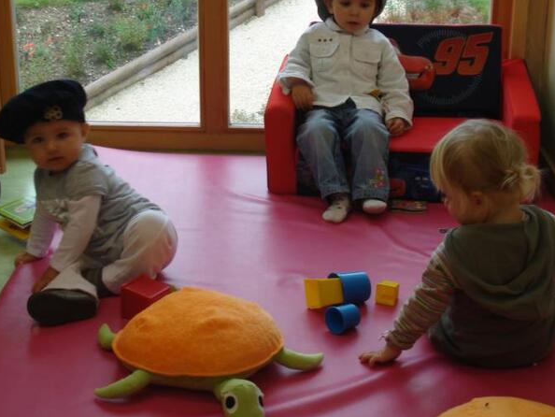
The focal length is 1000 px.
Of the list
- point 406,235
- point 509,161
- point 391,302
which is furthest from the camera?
point 406,235

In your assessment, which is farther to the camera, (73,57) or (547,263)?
(73,57)

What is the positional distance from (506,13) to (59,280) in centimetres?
224

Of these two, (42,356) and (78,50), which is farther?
(78,50)

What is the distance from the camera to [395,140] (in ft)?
11.2

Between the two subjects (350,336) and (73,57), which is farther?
(73,57)

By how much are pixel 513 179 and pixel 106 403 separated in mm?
988

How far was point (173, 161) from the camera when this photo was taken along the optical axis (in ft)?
12.5

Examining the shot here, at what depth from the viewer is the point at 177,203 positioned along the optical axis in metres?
3.34

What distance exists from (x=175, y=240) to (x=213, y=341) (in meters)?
0.58

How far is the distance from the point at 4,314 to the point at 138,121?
5.66ft

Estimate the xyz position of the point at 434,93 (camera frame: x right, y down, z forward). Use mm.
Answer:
(589, -429, 3750)

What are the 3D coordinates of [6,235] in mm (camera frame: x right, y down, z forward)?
(-885, 87, 3216)

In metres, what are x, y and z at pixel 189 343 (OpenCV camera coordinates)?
(-0.19, 0.29, 2.17)

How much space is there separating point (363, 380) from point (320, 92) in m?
1.55

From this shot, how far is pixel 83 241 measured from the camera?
2595 mm

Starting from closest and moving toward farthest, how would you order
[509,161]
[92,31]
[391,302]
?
[509,161]
[391,302]
[92,31]

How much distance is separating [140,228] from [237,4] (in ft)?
5.39

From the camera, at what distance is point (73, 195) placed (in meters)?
2.59

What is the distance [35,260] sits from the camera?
2.85 metres

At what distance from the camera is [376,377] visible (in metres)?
2.24

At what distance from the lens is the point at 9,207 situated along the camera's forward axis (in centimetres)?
323

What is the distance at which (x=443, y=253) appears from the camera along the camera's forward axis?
215 centimetres
